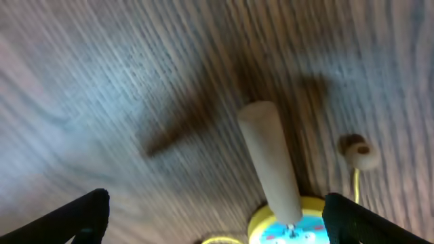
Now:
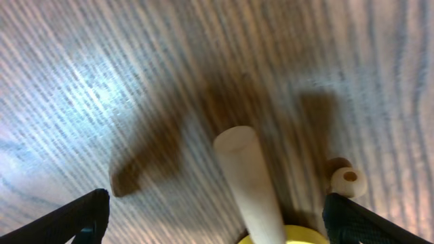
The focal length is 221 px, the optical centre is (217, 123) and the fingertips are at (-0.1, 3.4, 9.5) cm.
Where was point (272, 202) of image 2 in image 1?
[290, 171]
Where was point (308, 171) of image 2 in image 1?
[323, 145]
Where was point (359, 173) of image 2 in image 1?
[372, 147]
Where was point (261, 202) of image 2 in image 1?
[279, 170]
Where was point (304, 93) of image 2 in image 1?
[322, 71]
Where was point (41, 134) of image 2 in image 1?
[85, 109]
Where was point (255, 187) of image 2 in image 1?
[274, 154]
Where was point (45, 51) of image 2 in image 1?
[90, 35]
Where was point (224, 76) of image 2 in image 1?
[248, 55]
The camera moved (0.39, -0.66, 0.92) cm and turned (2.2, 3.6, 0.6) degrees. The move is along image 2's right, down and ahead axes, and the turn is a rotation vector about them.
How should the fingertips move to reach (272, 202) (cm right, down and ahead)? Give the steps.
In image 1: (290, 171)
Lens distortion: small
Without the rotation = (290, 171) rotated by (-2.2, -3.6, -0.6) degrees = (276, 178)
Parallax in y = 178 - 202 = -24 px
Pixels from centre = 178 - 123 = 55 px
Depth = (focal length * move down - pixels from centre * move ahead) / parallax = (221 * (-0.66) - 55 * 0.92) / (-24) = (-145.86 - 50.6) / (-24) = -196.46 / (-24) = 8.2 cm
Right of the camera = (x - centre x) * depth / focal length = (272 - 217) * 8.2 / 221 = 2.0 cm
Down from the camera = (y - centre y) * depth / focal length = (202 - 123) * 8.2 / 221 = 2.9 cm
Offset = (right, down, depth) - fingertips = (2.0, 2.9, 8.2) - (-0.1, 3.4, 9.5) = (2.1, -0.5, -1.3) cm
Is that point where the fingertips would close? maybe
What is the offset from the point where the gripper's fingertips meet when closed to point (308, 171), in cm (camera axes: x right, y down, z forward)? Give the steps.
In image 1: (323, 145)
Lens distortion: small
Without the rotation = (323, 145) rotated by (-2.2, -3.6, -0.6) degrees = (307, 152)
Parallax in y = 152 - 171 = -19 px
Pixels from centre = 152 - 123 = 29 px
Depth = (focal length * move down - pixels from centre * move ahead) / parallax = (221 * (-0.66) - 29 * 0.92) / (-19) = (-145.86 - 26.68) / (-19) = -172.54 / (-19) = 9.1 cm
Right of the camera = (x - centre x) * depth / focal length = (308 - 217) * 9.1 / 221 = 3.7 cm
Down from the camera = (y - centre y) * depth / focal length = (171 - 123) * 9.1 / 221 = 2.0 cm
Offset = (right, down, depth) - fingertips = (3.7, 2.0, 9.1) - (-0.1, 3.4, 9.5) = (3.8, -1.4, -0.4) cm
Is that point where the fingertips would close? maybe
